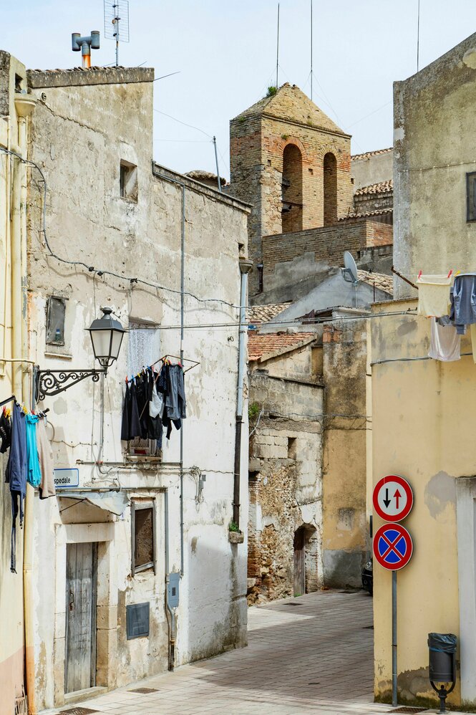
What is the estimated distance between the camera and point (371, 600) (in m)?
24.1

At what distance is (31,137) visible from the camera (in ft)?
45.4

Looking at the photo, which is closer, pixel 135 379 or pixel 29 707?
pixel 29 707

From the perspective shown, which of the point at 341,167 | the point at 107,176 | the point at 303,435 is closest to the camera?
the point at 107,176

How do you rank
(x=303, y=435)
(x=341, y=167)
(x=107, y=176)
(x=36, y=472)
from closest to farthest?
(x=36, y=472) < (x=107, y=176) < (x=303, y=435) < (x=341, y=167)

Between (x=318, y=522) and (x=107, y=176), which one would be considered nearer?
(x=107, y=176)

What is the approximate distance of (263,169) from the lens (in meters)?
38.4

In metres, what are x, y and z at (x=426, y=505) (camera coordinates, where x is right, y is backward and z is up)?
(2.28, -13.15, -1.78)

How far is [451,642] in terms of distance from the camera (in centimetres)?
1244

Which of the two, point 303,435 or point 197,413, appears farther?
point 303,435

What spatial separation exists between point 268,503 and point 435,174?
11.6 m

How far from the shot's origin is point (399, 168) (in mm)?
14016

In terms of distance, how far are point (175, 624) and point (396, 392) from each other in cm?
536

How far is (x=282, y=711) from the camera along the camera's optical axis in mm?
13125

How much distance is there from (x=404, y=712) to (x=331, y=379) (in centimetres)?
1463

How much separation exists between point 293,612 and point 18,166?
40.8ft

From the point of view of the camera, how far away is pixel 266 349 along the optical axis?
26.0m

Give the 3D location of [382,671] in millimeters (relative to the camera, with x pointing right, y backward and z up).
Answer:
(1748, -13195, -3795)

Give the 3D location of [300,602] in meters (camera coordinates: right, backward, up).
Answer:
(1.39, -24.00, -5.38)

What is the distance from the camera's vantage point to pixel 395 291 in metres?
13.9

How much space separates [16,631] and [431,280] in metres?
6.32

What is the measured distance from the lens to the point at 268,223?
38.8 metres

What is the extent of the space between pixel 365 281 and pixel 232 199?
12.1 meters
